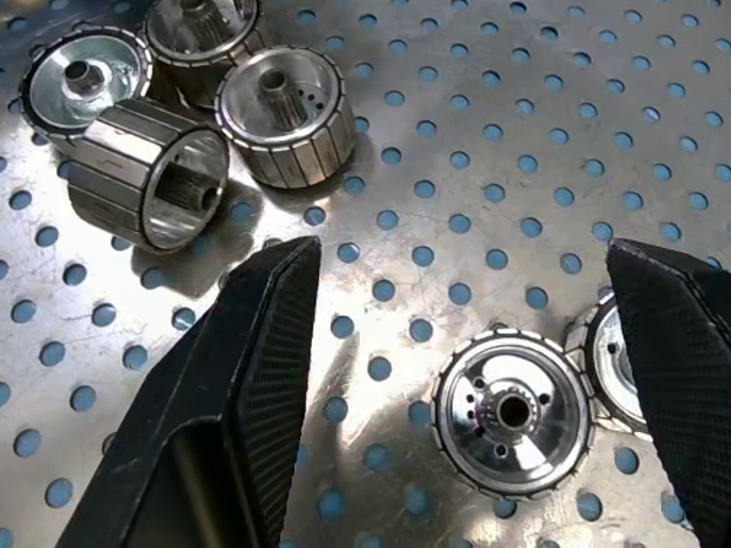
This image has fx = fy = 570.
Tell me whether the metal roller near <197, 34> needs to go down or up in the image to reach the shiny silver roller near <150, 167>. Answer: down
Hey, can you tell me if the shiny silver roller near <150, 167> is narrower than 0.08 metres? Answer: yes
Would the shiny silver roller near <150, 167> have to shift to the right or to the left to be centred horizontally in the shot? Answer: right
